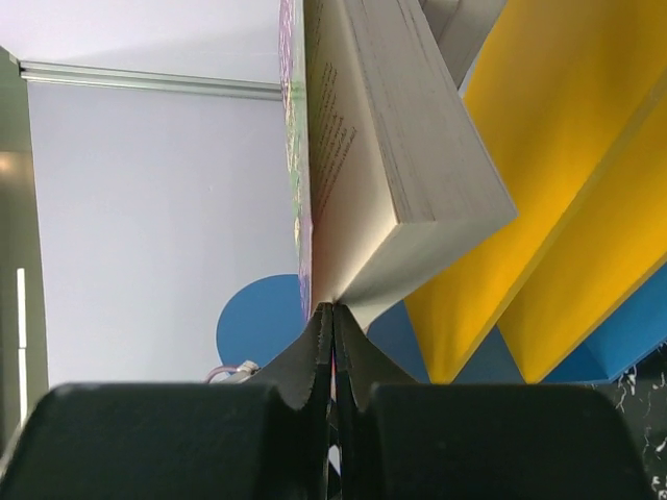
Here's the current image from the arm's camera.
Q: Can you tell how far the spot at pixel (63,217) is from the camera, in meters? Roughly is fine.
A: Close to 0.83 m.
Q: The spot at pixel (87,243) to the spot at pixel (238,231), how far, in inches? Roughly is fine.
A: Approximately 12 in.
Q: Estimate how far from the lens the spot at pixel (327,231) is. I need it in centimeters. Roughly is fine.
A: I'd estimate 15 cm.
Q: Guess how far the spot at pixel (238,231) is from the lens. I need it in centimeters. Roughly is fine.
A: Around 92 cm.
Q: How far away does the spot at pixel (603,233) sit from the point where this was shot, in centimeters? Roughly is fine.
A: Its depth is about 42 cm.
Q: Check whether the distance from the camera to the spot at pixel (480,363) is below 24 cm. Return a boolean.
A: false
